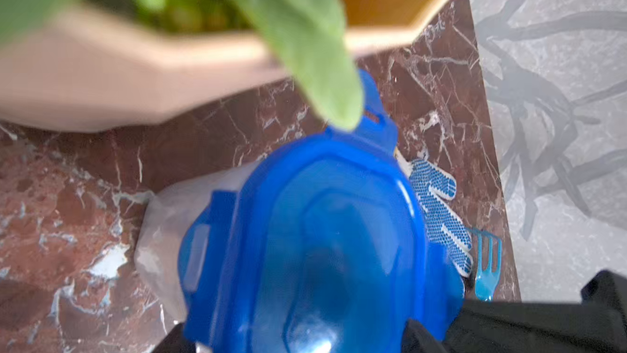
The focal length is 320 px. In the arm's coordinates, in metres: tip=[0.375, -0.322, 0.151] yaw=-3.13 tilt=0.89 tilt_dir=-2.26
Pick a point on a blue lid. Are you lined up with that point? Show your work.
Blue lid: pixel (316, 268)
Where the gripper would land if lowered vertically: (296, 337)
Error right in the picture ~ 0.002 m
Error up in the picture ~ 0.020 m
Picture right, in the arm's axes = (cos(yaw), sin(yaw)) = (cos(-3.13), sin(-3.13)) = (-1.000, -0.012)
Picture up, in the arm's axes = (-sin(yaw), cos(yaw)) = (0.012, -1.000)
Move = error right * picture right + error up * picture up = 0.002 * (-1.000, -0.012) + 0.020 * (0.012, -1.000) = (-0.002, -0.020) m
Goal = tip + move = (0.375, -0.322) + (-0.002, -0.020) = (0.373, -0.342) m
Distance to move = sqrt((-0.002)**2 + (-0.020)**2) = 0.02010 m
Lined up (within 0.02 m)? 0.02010 >= 0.02, so no
